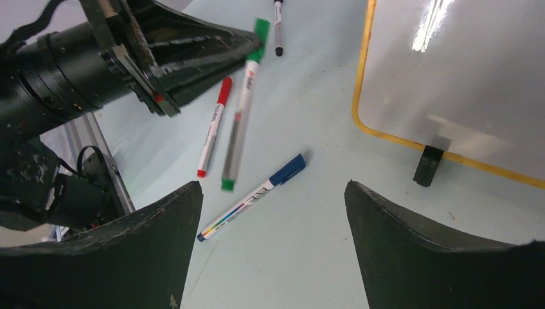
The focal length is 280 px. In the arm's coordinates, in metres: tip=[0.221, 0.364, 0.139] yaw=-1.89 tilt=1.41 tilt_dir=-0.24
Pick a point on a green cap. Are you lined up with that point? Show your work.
Green cap: pixel (261, 26)
Going straight down, the gripper lands at: (332, 235)
Gap right in the image ≈ -0.009 m
Gap up in the image ≈ 0.137 m
Image right, in the arm's axes = (cos(yaw), sin(yaw)) = (cos(-1.89), sin(-1.89)) = (-0.314, -0.949)
Image up, in the arm's axes = (-sin(yaw), cos(yaw)) = (0.949, -0.314)
Move = gap right × image right + gap up × image up = -0.009 × (-0.314, -0.949) + 0.137 × (0.949, -0.314) = (0.133, -0.034) m
Goal = tip + move = (0.221, 0.364) + (0.133, -0.034) = (0.354, 0.330) m
Distance to move = √(0.133² + (-0.034)²) = 0.137 m
Lined up (within 0.02 m)? 0.137 ≥ 0.02, so no
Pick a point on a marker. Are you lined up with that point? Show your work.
Marker: pixel (295, 165)
Going straight down, the gripper lands at: (332, 235)
Gap right in the image ≈ -0.027 m
Gap up in the image ≈ 0.070 m
Image right, in the arm's axes = (cos(yaw), sin(yaw)) = (cos(-1.89), sin(-1.89)) = (-0.314, -0.949)
Image up, in the arm's axes = (-sin(yaw), cos(yaw)) = (0.949, -0.314)
Move = gap right × image right + gap up × image up = -0.027 × (-0.314, -0.949) + 0.070 × (0.949, -0.314) = (0.075, 0.004) m
Goal = tip + move = (0.221, 0.364) + (0.075, 0.004) = (0.296, 0.368) m
Distance to move = √(0.075² + 0.004²) = 0.075 m
Lined up (within 0.02 m)? 0.075 ≥ 0.02, so no
